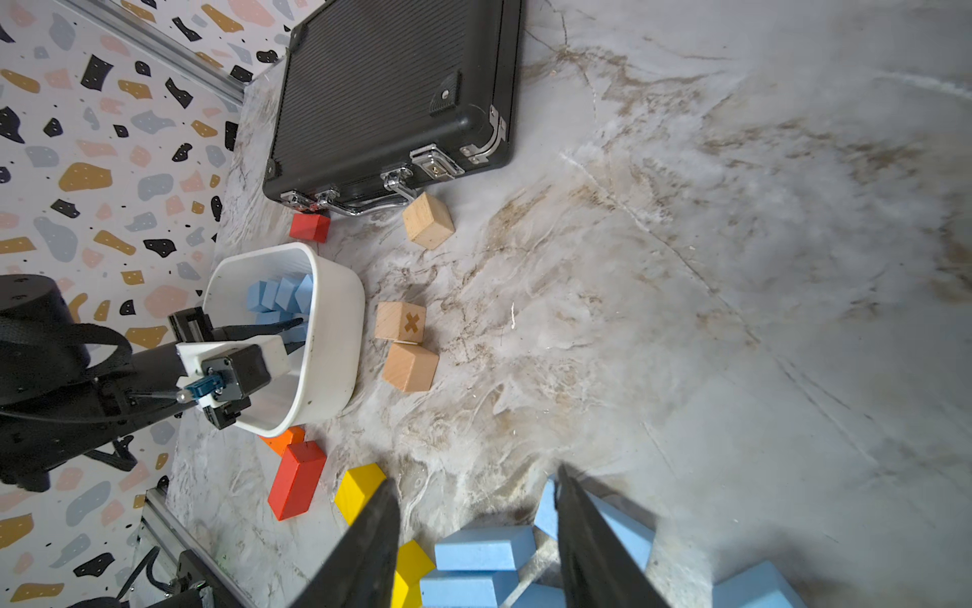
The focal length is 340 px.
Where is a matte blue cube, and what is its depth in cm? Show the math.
Position in the image: (477, 547)
Endpoints: (435, 552), (535, 547)
Span in pixels = √((535 − 435)² + (552 − 547)²) = 100 px
Actual span ≈ 6.6 cm
Depth = focal length × actual span ÷ span in pixels = 340 × 6.6 ÷ 100 = 22.4 cm
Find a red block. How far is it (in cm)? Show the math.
Position in the image: (301, 463)
Endpoints: (276, 474), (315, 487)
Span in pixels = √((315 − 276)² + (487 − 474)²) = 41 px
Actual span ≈ 3.9 cm
Depth = focal length × actual span ÷ span in pixels = 340 × 3.9 ÷ 41 = 32.3 cm
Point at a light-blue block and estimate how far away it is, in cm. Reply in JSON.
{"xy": [757, 587], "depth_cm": 14.5}
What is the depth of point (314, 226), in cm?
40.3
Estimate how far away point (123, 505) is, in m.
0.581
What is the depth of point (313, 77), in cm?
36.2
